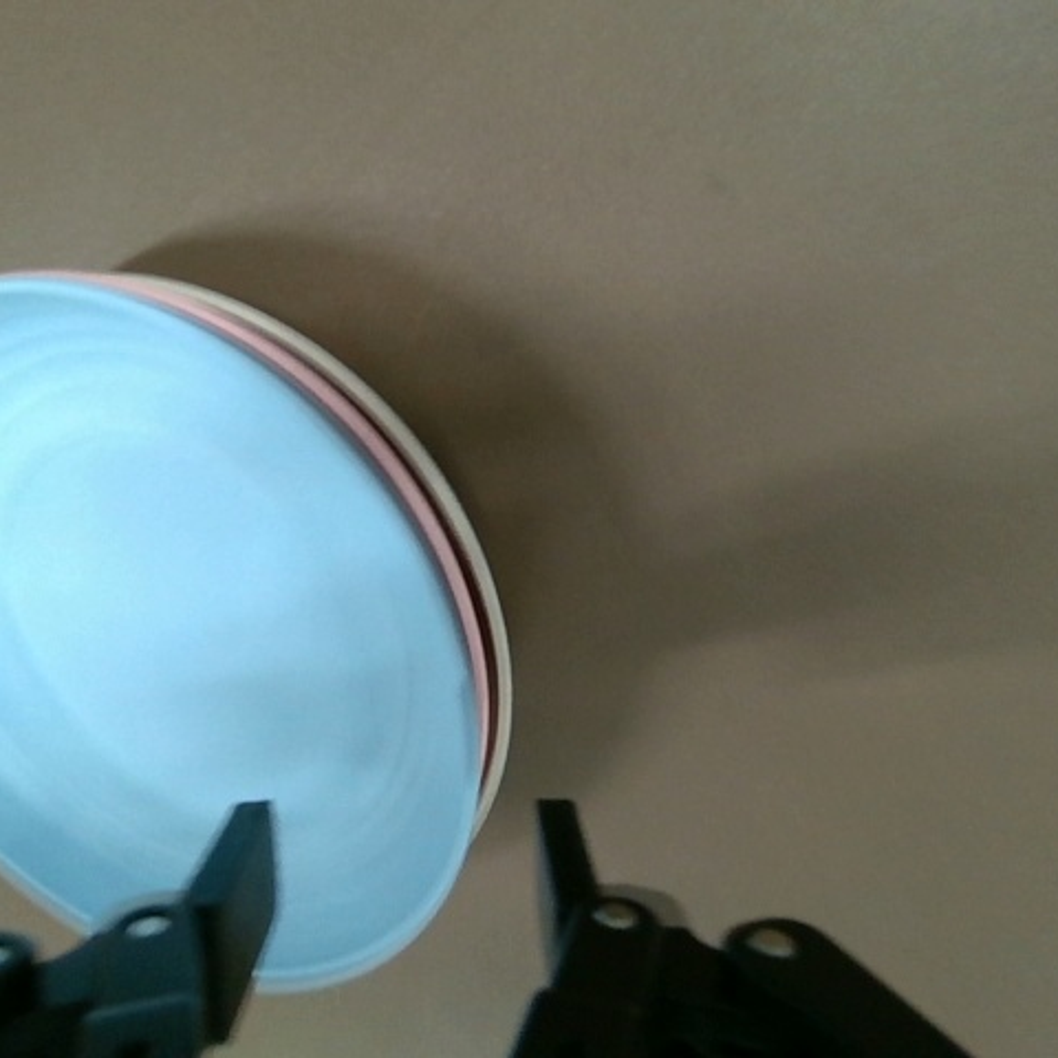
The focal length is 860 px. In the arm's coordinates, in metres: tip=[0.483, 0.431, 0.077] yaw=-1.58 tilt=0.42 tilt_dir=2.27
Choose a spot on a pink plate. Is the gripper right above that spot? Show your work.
Pink plate: pixel (391, 474)
Going straight down, the gripper lands at: (463, 732)
Gap right in the image ≈ -0.020 m
Gap up in the image ≈ 0.058 m
Image right, in the arm's axes = (cos(yaw), sin(yaw)) = (cos(-1.58), sin(-1.58)) = (-0.009, -1.000)
Image up, in the arm's axes = (-sin(yaw), cos(yaw)) = (1.000, -0.009)
Move = gap right × image right + gap up × image up = -0.020 × (-0.009, -1.000) + 0.058 × (1.000, -0.009) = (0.058, 0.019) m
Goal = tip + move = (0.483, 0.431) + (0.058, 0.019) = (0.541, 0.450) m
Distance to move = √(0.058² + 0.019²) = 0.061 m
Lined up (within 0.02 m)? 0.061 ≥ 0.02, so no
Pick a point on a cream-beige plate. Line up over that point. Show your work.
Cream-beige plate: pixel (497, 640)
Going straight down, the gripper lands at: (463, 732)
Gap right in the image ≈ 0.003 m
Gap up in the image ≈ 0.016 m
Image right, in the arm's axes = (cos(yaw), sin(yaw)) = (cos(-1.58), sin(-1.58)) = (-0.009, -1.000)
Image up, in the arm's axes = (-sin(yaw), cos(yaw)) = (1.000, -0.009)
Move = gap right × image right + gap up × image up = 0.003 × (-0.009, -1.000) + 0.016 × (1.000, -0.009) = (0.016, -0.003) m
Goal = tip + move = (0.483, 0.431) + (0.016, -0.003) = (0.499, 0.428) m
Distance to move = √(0.016² + (-0.003)²) = 0.016 m
Lined up before the move (within 0.02 m)? 0.016 < 0.02, so yes
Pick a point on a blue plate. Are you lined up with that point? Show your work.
Blue plate: pixel (148, 640)
Going straight down, the gripper lands at: (463, 732)
Gap right in the image ≈ -0.105 m
Gap up in the image ≈ -0.006 m, after correcting for the viewing angle (in raw pixels, the point is above the landing spot)
Image right, in the arm's axes = (cos(yaw), sin(yaw)) = (cos(-1.58), sin(-1.58)) = (-0.009, -1.000)
Image up, in the arm's axes = (-sin(yaw), cos(yaw)) = (1.000, -0.009)
Move = gap right × image right + gap up × image up = -0.105 × (-0.009, -1.000) + (-0.006) × (1.000, -0.009) = (-0.005, 0.105) m
Goal = tip + move = (0.483, 0.431) + (-0.005, 0.105) = (0.478, 0.536) m
Distance to move = √((-0.005)² + 0.105²) = 0.105 m
Lined up (within 0.02 m)? 0.105 ≥ 0.02, so no
